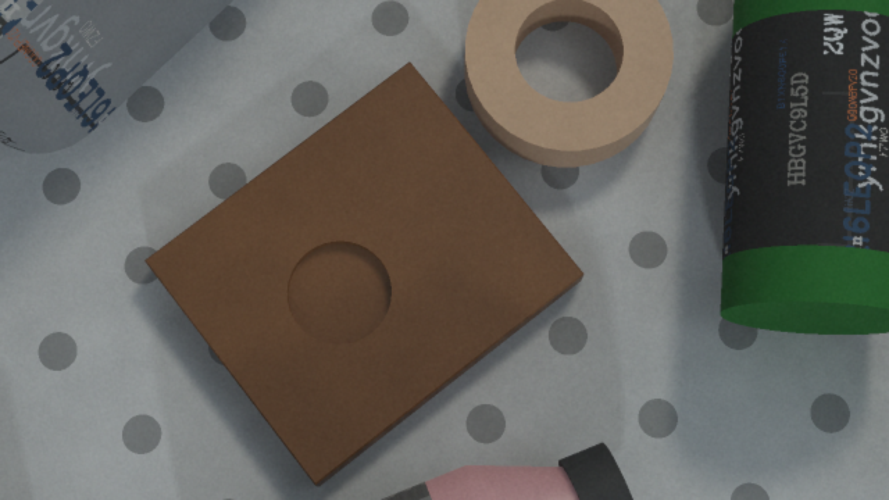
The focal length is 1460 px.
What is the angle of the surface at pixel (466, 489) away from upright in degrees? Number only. 44
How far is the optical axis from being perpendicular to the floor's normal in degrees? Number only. 79
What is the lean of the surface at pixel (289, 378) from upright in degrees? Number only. 90
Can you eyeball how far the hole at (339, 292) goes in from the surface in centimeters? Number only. 0.3
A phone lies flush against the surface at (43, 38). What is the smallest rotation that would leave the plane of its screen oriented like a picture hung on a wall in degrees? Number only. 0
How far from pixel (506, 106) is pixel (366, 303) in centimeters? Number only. 7.1
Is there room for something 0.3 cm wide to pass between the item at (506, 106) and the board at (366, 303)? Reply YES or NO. YES
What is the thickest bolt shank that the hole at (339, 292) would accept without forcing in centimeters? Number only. 3.0
